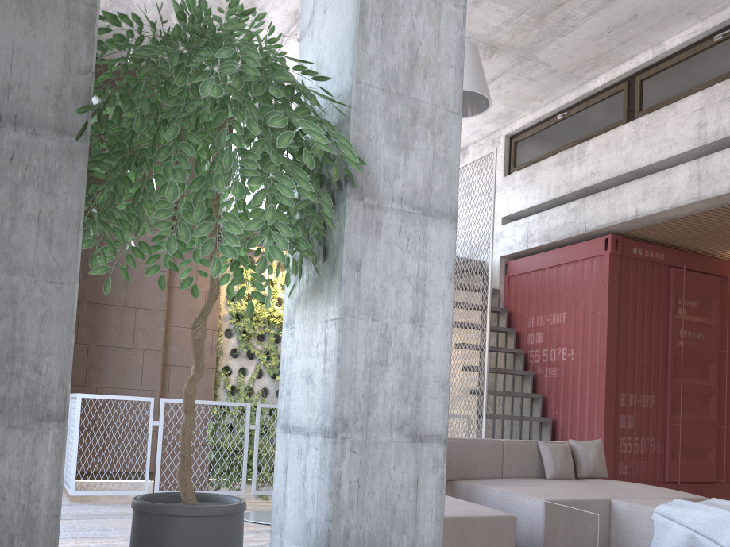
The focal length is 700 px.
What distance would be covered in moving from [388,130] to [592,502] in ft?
11.7

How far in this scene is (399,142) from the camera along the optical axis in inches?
90.0

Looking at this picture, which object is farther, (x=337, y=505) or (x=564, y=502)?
(x=564, y=502)

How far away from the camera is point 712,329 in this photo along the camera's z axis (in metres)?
8.91

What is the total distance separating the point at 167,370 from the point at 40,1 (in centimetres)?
733

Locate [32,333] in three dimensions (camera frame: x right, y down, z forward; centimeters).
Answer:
(-82, 15, 170)

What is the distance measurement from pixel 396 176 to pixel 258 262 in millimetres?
598

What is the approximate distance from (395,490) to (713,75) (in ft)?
22.6

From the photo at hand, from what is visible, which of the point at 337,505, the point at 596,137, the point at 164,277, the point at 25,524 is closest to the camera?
the point at 25,524

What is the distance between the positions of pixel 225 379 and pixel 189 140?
7455 millimetres

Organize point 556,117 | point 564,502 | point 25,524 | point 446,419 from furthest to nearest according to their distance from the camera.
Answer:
point 556,117, point 564,502, point 446,419, point 25,524

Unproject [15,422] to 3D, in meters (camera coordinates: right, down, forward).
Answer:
(-0.85, 0.36, 1.64)

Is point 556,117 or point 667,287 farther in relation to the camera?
point 556,117

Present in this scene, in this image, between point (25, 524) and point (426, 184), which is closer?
point (25, 524)

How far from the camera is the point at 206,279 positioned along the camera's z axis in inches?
360

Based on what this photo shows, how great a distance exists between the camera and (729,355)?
907 centimetres

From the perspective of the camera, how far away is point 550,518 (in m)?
4.57

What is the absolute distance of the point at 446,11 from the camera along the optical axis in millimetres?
2449

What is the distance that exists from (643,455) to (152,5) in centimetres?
743

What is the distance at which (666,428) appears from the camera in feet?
27.4

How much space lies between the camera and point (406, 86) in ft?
7.64

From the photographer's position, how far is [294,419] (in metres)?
2.31

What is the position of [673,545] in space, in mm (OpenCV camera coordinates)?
(1939, 1702, 4218)
